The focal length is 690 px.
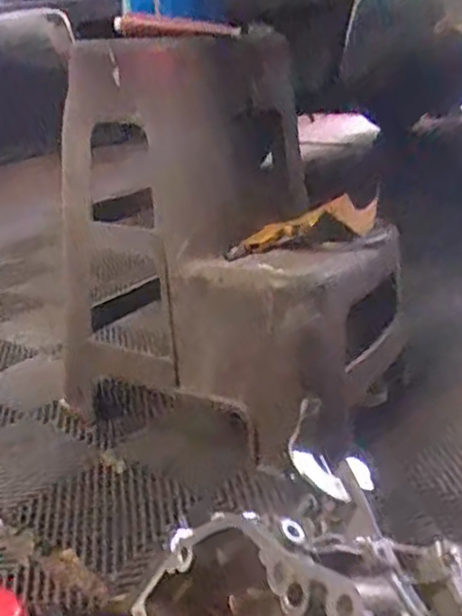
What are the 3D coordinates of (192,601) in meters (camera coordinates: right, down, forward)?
(-0.028, 0.211, 0.488)

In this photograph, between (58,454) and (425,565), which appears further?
(58,454)

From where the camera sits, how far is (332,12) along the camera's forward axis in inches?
56.92

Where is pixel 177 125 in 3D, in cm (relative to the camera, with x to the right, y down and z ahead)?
(-8.7, -29.0, 112.5)

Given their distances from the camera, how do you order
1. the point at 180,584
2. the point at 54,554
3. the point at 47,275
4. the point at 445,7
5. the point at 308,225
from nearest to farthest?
the point at 180,584 → the point at 54,554 → the point at 308,225 → the point at 445,7 → the point at 47,275

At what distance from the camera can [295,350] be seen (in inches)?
37.06

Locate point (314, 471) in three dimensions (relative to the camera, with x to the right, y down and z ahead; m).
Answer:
(0.063, 0.125, 0.526)

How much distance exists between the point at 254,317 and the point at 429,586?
507 mm

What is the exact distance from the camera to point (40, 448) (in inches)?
43.53

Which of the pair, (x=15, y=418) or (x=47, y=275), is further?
(x=47, y=275)

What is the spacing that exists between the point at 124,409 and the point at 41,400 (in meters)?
0.18

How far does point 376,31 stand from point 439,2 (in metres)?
0.13

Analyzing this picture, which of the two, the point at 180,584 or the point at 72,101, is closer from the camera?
the point at 180,584

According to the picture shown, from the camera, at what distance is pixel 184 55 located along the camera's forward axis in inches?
39.46

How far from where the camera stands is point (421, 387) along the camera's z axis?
3.846 feet

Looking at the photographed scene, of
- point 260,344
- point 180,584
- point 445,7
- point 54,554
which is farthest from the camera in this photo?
point 445,7

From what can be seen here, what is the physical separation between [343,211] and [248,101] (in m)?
0.23

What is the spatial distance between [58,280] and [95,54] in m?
0.78

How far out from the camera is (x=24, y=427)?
3.728ft

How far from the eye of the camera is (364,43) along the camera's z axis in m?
1.44

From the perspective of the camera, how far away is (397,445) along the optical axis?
1.04m

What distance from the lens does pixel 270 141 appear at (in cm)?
118.2

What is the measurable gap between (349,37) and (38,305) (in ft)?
2.93
